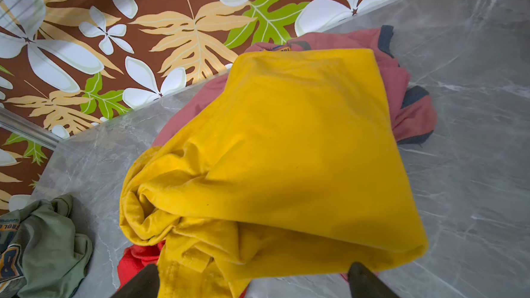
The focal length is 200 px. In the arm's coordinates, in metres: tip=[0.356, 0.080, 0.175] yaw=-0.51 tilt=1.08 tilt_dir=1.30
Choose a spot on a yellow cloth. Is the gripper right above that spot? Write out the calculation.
Yellow cloth: pixel (275, 191)
Spot straight below the gripper: (283, 281)
Offset right in the image ≈ 0.004 m
Offset up in the image ≈ 0.054 m
Image right, in the arm's axes = (cos(yaw), sin(yaw)) = (cos(-0.51), sin(-0.51)) = (0.873, -0.488)
Image up, in the arm's axes = (-sin(yaw), cos(yaw)) = (0.488, 0.873)
Move = offset right · image right + offset up · image up = 0.004 · (0.873, -0.488) + 0.054 · (0.488, 0.873) = (0.030, 0.045) m
Target = tip + move = (0.356, 0.080) + (0.030, 0.045) = (0.386, 0.125) m
Length of the move = √(0.030² + 0.045²) = 0.054 m
Lined up (within 0.02 m)? 0.054 ≥ 0.02, so no
